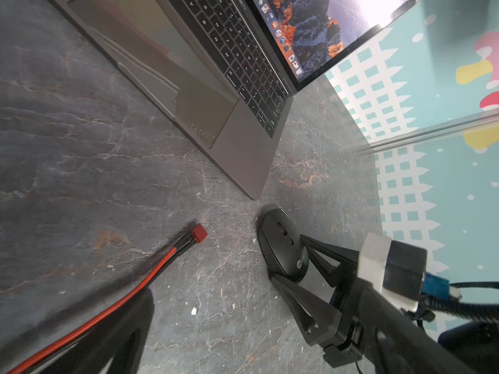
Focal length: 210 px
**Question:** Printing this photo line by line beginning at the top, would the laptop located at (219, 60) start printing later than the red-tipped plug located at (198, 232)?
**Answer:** no

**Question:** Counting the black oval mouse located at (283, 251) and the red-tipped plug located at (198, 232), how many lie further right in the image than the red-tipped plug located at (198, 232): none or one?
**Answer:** one

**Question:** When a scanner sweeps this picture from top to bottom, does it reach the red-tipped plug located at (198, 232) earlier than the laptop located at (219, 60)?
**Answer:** no

